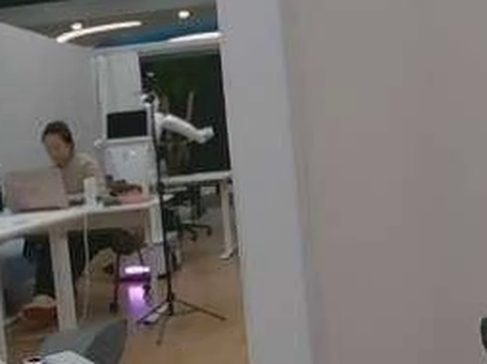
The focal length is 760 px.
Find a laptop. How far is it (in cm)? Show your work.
Position in the image: (29, 191)
Endpoints: (2, 193), (64, 187)
Size in the image = sqrt((64 - 2)^2 + (193 - 187)^2) = 62 px
True size ≈ 35.1 cm
Distance = focal length * true size / size in the image = 760 * 35.1 / 62 = 430.3 cm
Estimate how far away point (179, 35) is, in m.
6.22
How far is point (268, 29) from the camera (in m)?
0.69
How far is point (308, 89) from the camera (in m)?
0.69
